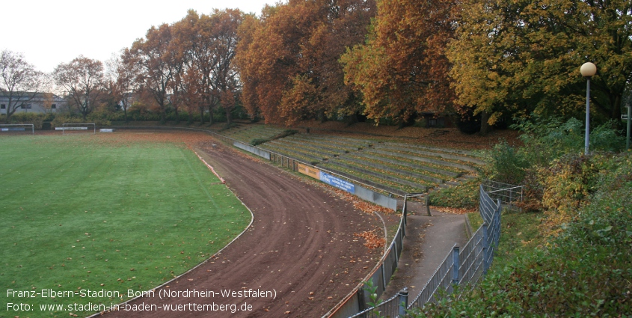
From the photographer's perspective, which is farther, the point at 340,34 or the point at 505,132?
the point at 340,34

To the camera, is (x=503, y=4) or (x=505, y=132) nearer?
(x=503, y=4)

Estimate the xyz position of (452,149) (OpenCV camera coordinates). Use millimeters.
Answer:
(8868, -633, 26938)

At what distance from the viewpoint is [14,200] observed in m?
20.0

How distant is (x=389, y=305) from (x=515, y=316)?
2.37 m

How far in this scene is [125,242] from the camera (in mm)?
14070

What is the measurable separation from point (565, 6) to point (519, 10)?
2.80 m

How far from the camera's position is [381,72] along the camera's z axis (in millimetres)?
28234

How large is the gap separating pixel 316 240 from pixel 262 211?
5.17m

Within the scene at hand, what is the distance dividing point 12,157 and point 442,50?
36156 millimetres

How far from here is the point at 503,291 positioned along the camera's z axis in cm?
525

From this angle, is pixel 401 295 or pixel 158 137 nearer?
pixel 401 295

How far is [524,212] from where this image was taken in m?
13.2

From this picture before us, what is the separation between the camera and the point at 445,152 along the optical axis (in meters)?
26.8

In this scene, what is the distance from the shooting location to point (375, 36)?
32.0 meters

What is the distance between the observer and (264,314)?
359 inches

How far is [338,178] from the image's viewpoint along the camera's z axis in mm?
23875

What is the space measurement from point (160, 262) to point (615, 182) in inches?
462

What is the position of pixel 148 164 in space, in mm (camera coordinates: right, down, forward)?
(-13763, 430, 33969)

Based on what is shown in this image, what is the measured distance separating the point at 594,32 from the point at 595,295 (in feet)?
61.7

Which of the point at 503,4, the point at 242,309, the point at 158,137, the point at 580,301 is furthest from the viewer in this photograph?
the point at 158,137

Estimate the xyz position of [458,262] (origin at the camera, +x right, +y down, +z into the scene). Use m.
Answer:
(2.54, 1.84, 7.39)

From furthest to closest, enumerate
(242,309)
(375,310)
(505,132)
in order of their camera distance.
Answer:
1. (505,132)
2. (242,309)
3. (375,310)
